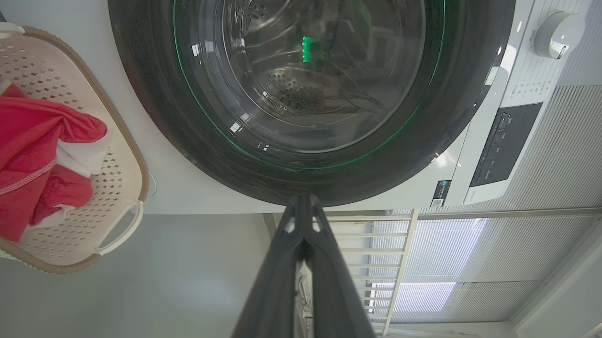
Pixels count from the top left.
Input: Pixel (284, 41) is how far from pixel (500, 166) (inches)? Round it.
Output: approx. 18 inches
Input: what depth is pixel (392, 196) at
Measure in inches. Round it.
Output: approx. 18 inches
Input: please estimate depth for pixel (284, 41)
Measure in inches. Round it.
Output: approx. 14 inches
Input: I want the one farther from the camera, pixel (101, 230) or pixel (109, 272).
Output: pixel (109, 272)
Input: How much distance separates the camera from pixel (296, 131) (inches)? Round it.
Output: approx. 16 inches
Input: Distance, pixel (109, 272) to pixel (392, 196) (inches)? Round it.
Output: approx. 25 inches
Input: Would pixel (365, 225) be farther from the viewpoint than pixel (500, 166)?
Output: yep
